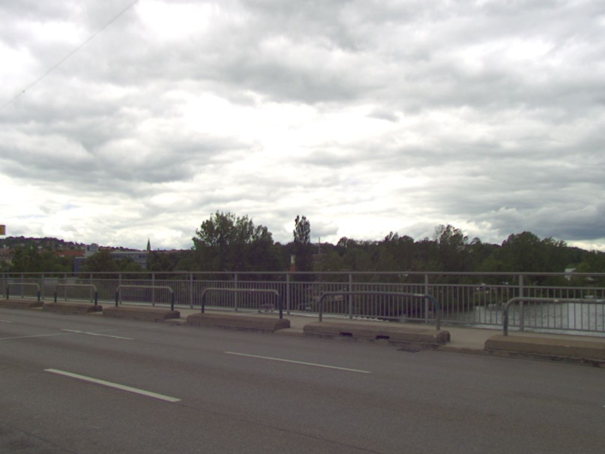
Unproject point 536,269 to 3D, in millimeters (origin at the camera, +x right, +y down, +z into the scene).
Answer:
(5127, 921, 12289)

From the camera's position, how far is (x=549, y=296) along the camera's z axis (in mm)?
12115

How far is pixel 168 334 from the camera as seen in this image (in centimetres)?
1224

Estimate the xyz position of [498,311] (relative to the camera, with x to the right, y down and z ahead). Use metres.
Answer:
(4.55, 1.92, 12.92)

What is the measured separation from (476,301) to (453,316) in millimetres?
636

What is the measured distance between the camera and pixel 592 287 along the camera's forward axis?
11.7 meters

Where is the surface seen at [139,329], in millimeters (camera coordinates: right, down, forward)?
(-4123, 2513, 13423)

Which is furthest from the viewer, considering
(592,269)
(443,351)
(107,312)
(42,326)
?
(107,312)

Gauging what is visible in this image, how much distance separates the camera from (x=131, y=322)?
50.3 feet

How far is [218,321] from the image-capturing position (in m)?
14.2

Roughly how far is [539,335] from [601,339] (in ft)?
5.62

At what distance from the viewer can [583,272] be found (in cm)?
1181

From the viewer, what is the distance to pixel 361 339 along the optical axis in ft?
37.5

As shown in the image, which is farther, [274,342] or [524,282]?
[524,282]

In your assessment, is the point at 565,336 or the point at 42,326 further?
the point at 42,326

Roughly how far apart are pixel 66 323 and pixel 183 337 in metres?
4.92

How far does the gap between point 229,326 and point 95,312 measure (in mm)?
6397

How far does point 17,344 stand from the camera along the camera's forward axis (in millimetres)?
10053

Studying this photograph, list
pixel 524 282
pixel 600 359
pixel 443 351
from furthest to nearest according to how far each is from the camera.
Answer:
pixel 524 282
pixel 443 351
pixel 600 359

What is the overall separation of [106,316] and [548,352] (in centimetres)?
1314

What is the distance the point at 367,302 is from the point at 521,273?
4.00 meters

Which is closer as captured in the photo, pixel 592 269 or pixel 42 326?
pixel 592 269

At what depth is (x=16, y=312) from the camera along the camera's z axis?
729 inches
